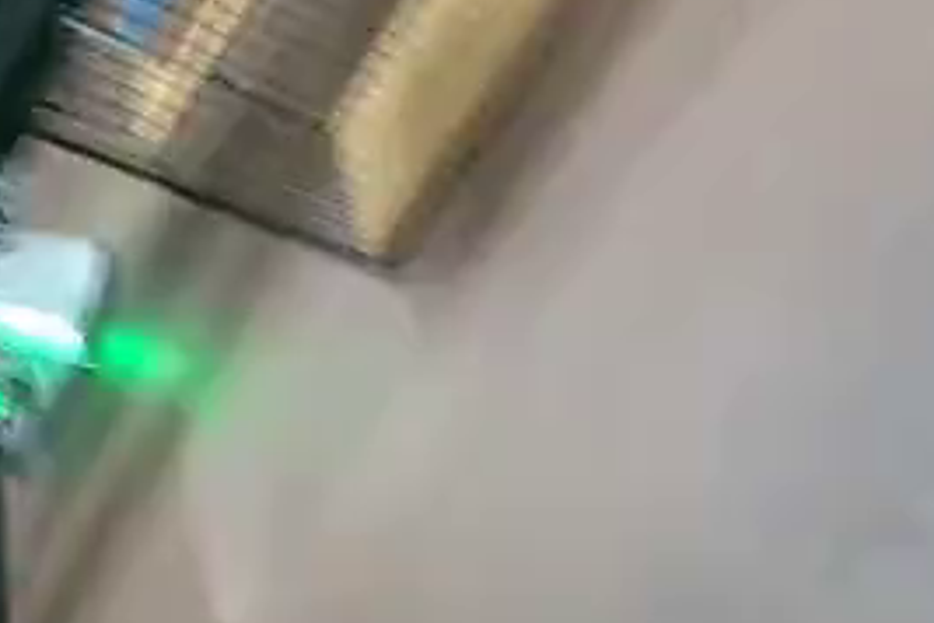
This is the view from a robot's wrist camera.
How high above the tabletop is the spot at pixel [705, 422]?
About 0.0 cm
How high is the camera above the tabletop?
About 34.1 cm
